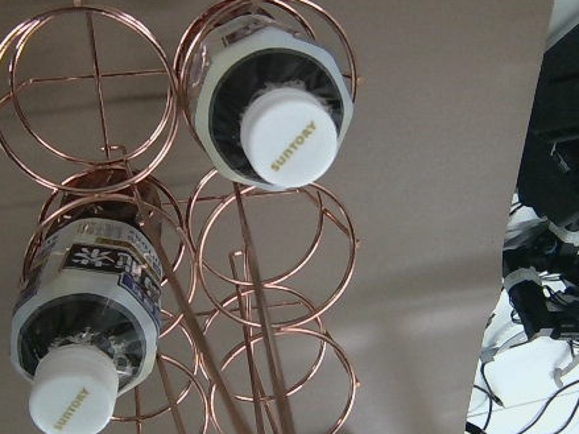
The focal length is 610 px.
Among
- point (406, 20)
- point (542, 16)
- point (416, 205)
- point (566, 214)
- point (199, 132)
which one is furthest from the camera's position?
point (566, 214)

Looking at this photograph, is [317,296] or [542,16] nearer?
[542,16]

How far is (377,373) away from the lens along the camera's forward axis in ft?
2.220

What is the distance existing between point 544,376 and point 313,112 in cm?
97.7

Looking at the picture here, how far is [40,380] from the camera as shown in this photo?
23.5cm

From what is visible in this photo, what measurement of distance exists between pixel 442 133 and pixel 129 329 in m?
0.351

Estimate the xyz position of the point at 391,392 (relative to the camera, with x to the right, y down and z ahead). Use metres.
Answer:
(0.114, 0.198, 0.700)

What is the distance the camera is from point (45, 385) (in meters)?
0.233

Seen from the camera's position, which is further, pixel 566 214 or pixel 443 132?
pixel 566 214

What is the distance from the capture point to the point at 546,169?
0.711 m

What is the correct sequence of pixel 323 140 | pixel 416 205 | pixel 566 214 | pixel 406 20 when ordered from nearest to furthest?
pixel 323 140, pixel 406 20, pixel 416 205, pixel 566 214

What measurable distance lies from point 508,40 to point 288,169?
327 mm

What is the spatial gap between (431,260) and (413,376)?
0.164 m

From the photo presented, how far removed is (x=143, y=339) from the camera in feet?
0.887

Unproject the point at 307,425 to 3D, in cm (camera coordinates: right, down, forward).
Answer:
(2.1, 23.9, 70.4)

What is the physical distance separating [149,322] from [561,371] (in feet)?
3.197

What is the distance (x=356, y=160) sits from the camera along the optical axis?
0.519 metres

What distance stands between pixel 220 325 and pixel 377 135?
23.1 cm

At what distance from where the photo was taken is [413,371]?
27.21 inches

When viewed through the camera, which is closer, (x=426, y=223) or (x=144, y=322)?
(x=144, y=322)

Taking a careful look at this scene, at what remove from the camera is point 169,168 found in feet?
1.555

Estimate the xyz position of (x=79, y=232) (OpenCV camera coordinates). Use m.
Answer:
(-0.108, 0.008, 0.309)

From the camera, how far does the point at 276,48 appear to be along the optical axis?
0.802ft
